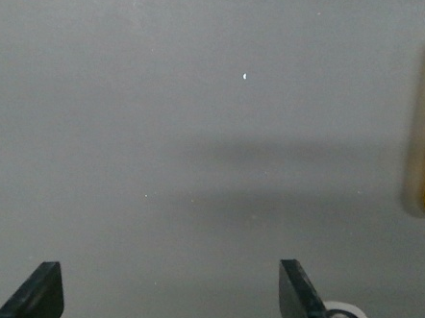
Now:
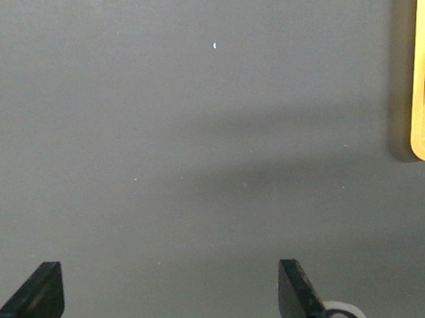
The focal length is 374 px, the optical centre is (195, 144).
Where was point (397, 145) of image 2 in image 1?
[411, 199]
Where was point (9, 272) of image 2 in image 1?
[3, 270]
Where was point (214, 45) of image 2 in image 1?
[245, 76]
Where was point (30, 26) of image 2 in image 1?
[68, 31]
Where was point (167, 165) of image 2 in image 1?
[180, 186]
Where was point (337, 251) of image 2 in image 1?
[336, 297]
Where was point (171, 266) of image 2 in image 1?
[167, 288]
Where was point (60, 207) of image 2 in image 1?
[66, 212]
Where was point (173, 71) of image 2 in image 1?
[200, 95]
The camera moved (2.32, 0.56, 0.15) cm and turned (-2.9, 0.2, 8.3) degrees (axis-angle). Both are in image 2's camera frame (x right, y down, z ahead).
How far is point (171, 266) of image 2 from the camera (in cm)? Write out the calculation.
In image 1: (167, 288)
Lens distortion: small
Without the rotation = (167, 288) rotated by (2.9, -0.2, -8.3) degrees = (186, 269)
Disparity in x = 186 - 171 = 15 px
Pixels from centre = 186 - 195 = -9 px
Depth = (focal length * move right - pixels from centre * move ahead) / disparity = (374 * 2.32 - (-9) * 0.15) / 15 = (867.68 - (-1.35)) / 15 = 869.03 / 15 = 57.9 cm
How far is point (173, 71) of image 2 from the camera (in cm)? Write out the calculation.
In image 1: (200, 95)
Lens distortion: small
Without the rotation = (200, 95) rotated by (2.9, -0.2, -8.3) degrees = (190, 76)
Disparity in x = 190 - 173 = 17 px
Pixels from centre = 190 - 195 = -5 px
Depth = (focal length * move right - pixels from centre * move ahead) / disparity = (374 * 2.32 - (-5) * 0.15) / 17 = (867.68 - (-0.75)) / 17 = 868.43 / 17 = 51.1 cm
